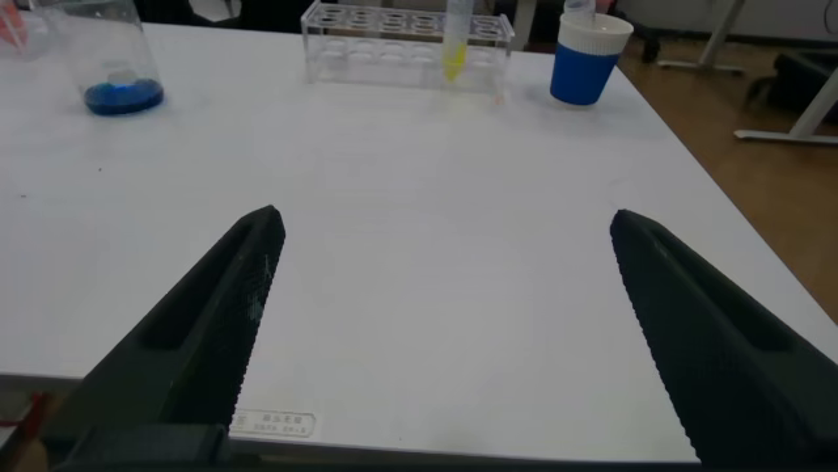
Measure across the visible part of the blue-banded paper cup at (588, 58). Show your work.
Actual span ≈ 6.6 cm
Opposite edges: (555, 54), (616, 63)
Apparent span = √((616 - 555)² + (63 - 54)²) = 62 px
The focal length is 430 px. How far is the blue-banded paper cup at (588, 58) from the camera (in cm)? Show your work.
Depth = focal length × actual span / apparent span = 430 × 6.6 / 62 = 45.8 cm
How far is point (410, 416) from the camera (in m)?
0.222
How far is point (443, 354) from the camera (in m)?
0.252
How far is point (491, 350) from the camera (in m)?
0.255
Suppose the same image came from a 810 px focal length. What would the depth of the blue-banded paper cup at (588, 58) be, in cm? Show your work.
Depth = focal length × actual span / apparent span = 810 × 6.6 / 62 = 86.2 cm
